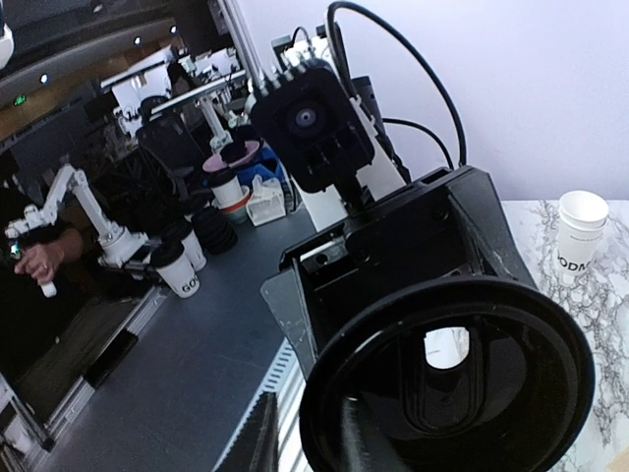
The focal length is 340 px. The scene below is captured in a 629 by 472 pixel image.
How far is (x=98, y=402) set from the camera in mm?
546

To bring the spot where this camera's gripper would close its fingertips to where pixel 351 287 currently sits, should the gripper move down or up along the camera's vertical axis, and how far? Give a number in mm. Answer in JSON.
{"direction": "up", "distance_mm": 26}

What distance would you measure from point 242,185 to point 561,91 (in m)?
0.865

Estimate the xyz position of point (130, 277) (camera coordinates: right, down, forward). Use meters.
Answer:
(-0.542, 0.136, 0.943)

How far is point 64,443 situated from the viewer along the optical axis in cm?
46.8

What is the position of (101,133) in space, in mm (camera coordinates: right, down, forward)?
(-2041, -1000, 2864)

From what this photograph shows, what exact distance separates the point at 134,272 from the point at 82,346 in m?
0.285

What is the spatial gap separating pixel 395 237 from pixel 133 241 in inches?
40.47

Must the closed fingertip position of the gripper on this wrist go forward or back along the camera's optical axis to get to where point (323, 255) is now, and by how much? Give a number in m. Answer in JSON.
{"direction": "forward", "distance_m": 0.071}

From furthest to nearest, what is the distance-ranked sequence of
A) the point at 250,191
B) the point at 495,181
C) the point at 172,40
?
the point at 172,40 > the point at 250,191 > the point at 495,181

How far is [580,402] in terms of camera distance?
0.065 metres

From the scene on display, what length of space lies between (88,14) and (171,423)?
4.429 metres

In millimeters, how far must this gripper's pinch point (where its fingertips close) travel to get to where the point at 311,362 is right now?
21

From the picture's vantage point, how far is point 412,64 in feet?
2.108

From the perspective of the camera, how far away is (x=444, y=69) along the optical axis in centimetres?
61.6

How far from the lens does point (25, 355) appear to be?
2.256 ft

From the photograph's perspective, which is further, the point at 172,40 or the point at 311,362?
the point at 172,40

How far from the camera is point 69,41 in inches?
108.67

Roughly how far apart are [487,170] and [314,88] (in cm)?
73.3

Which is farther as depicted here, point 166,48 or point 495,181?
point 166,48

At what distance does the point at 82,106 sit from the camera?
8.802 ft

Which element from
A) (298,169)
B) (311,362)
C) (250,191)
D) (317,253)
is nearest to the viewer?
(311,362)

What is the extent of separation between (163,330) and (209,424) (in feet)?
0.928

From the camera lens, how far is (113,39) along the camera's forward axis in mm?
3208

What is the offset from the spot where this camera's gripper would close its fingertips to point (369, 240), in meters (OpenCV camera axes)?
(0.027, -0.049, 0.056)

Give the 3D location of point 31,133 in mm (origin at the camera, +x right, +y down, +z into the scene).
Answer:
(-2421, -885, 2220)

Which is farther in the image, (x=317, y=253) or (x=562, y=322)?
(x=317, y=253)
